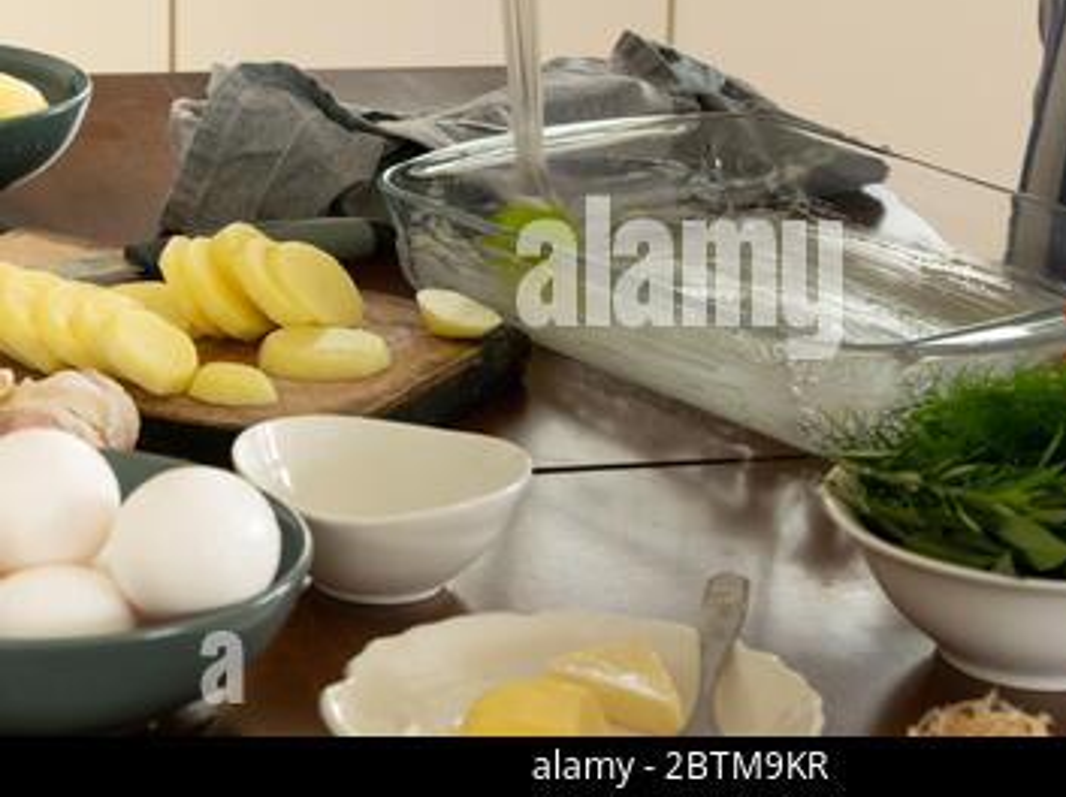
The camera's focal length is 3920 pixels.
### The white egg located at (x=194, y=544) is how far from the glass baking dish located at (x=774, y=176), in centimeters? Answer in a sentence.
The straight-line distance between the glass baking dish located at (x=774, y=176) and the white egg located at (x=194, y=544) is 62.4 cm.

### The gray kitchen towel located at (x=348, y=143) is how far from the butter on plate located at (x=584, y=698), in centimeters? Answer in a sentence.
The straight-line distance between the butter on plate located at (x=584, y=698) and the gray kitchen towel located at (x=348, y=143) is 65.2 cm.

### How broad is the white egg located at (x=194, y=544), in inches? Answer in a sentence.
From the image, the width of the white egg located at (x=194, y=544) is estimated at 1.9 in.

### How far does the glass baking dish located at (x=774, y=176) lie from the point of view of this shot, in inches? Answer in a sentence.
The distance between the lens and the glass baking dish located at (x=774, y=176) is 73.2 in.

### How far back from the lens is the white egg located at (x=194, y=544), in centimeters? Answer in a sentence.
The z-distance from the camera to the white egg located at (x=194, y=544) is 128.7 cm.

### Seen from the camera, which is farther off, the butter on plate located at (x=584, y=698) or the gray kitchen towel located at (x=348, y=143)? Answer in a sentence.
Given the butter on plate located at (x=584, y=698) and the gray kitchen towel located at (x=348, y=143), the farther one from the lens is the gray kitchen towel.

